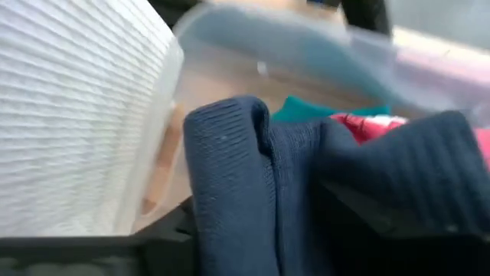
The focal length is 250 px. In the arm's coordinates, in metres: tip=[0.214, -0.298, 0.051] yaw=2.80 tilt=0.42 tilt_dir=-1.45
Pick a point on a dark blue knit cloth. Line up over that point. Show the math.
Dark blue knit cloth: at (253, 176)
Going straight down, the gripper lands at: (274, 179)
Offset right in the picture ≈ -0.003 m
Offset up in the picture ≈ 0.005 m
Picture right, in the arm's axes = (cos(yaw), sin(yaw)) = (cos(2.80), sin(2.80)) = (-0.942, 0.335)
Picture up, in the arm's axes = (-sin(yaw), cos(yaw)) = (-0.335, -0.942)
Move = offset right * picture right + offset up * picture up = -0.003 * (-0.942, 0.335) + 0.005 * (-0.335, -0.942) = (0.001, -0.006) m
Goal = tip + move = (0.214, -0.298) + (0.001, -0.006) = (0.215, -0.304) m
Distance to move = sqrt(0.001^2 + (-0.006)^2) = 0.006 m
Lined up to begin with (within 0.02 m)? 0.006 < 0.02, so yes
